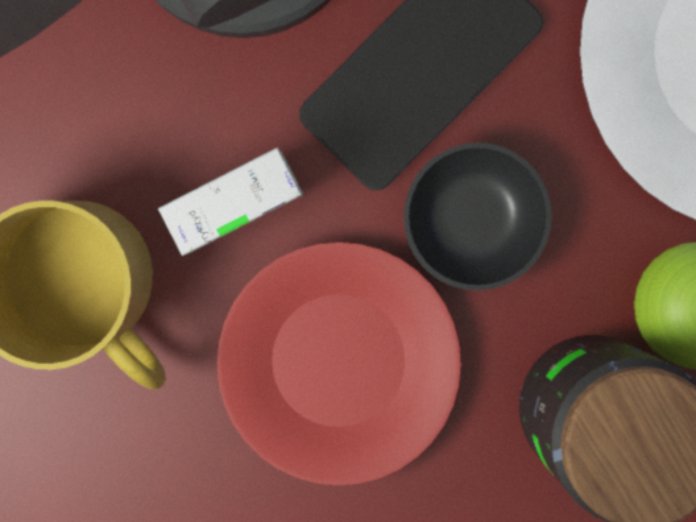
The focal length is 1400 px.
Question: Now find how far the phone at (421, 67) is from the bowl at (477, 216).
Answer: approximately 9.3 cm

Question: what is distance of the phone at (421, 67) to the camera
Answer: approximately 81.3 cm

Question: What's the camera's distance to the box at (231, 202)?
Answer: approximately 74.3 cm

